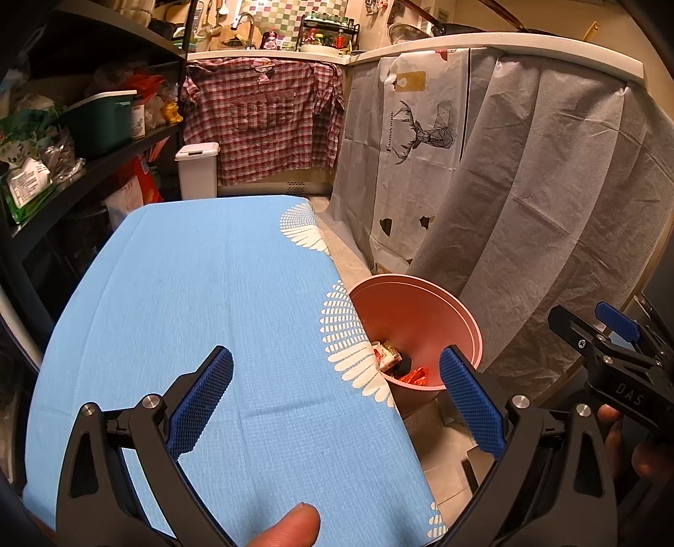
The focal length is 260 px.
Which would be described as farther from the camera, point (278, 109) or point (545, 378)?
point (278, 109)

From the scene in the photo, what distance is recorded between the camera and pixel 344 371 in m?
0.271

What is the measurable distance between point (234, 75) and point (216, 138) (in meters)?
0.335

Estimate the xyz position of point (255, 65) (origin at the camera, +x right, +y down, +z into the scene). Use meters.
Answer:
(-0.389, -0.981, 0.879)

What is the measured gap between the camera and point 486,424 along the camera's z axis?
0.210 feet

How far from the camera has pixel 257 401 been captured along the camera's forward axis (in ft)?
0.745

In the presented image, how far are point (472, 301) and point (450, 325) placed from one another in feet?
0.293

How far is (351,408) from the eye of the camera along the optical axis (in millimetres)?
237

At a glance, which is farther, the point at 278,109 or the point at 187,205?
the point at 278,109

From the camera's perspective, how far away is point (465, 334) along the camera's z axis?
1.382 ft

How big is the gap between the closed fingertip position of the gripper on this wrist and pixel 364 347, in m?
0.176

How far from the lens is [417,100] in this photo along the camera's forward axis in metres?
0.526

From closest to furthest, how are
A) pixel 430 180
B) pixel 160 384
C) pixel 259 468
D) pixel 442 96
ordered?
pixel 259 468 → pixel 160 384 → pixel 442 96 → pixel 430 180

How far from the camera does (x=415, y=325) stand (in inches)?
20.74

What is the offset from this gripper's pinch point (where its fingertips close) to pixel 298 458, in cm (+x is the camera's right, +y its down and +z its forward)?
(-3.5, 13.1, 5.7)

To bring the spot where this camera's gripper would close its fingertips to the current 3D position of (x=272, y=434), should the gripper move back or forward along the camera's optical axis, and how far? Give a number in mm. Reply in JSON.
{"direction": "forward", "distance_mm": 72}

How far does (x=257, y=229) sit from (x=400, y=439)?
433 mm

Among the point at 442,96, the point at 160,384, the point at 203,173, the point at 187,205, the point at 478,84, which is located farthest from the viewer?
the point at 203,173

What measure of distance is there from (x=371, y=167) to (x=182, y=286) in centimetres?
71.7

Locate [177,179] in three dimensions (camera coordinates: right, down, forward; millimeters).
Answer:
(-809, -478, 1070)

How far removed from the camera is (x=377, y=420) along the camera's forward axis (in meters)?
0.228

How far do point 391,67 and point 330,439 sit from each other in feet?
2.825

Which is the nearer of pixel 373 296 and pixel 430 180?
pixel 373 296

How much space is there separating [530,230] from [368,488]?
0.443 m

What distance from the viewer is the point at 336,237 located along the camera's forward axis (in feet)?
3.732

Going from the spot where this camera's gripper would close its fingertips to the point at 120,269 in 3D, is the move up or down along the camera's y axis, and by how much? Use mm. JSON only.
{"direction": "up", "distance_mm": 43}

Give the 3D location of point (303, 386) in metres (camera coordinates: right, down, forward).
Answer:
(-0.035, 0.117, 0.250)
